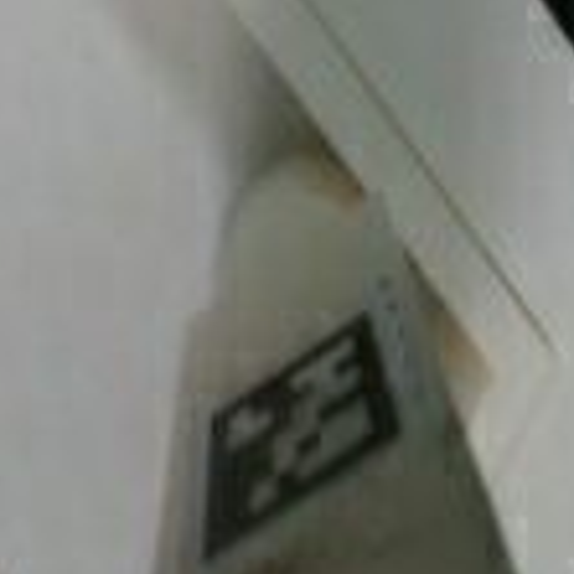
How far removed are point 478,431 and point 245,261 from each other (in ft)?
0.125

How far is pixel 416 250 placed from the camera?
118 mm

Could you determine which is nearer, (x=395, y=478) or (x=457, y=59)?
(x=395, y=478)

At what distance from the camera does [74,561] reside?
14.9 cm

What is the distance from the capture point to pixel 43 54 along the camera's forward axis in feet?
0.437

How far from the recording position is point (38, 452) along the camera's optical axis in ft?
0.475

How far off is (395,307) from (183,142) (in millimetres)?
55

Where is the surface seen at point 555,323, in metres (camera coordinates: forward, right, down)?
(0.121, 0.040, 0.003)

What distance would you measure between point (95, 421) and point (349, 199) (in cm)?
5.1

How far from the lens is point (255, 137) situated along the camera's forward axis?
138mm

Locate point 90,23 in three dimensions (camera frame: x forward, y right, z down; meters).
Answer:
(0.133, -0.032, -0.024)

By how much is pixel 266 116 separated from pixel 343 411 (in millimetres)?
58

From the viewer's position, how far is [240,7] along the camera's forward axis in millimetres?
110

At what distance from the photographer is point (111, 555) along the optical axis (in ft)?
0.489

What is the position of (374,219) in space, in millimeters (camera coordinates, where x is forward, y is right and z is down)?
(110, 12, -5)

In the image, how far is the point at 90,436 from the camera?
0.145 m

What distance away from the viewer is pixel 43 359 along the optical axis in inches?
5.59

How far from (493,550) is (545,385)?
2.54 inches

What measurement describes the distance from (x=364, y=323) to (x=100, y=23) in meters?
0.061

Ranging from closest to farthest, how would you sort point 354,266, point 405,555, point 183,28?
1. point 405,555
2. point 354,266
3. point 183,28

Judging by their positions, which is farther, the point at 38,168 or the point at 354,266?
the point at 38,168

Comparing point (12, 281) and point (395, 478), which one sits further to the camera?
point (12, 281)

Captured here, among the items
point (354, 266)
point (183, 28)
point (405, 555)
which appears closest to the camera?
point (405, 555)
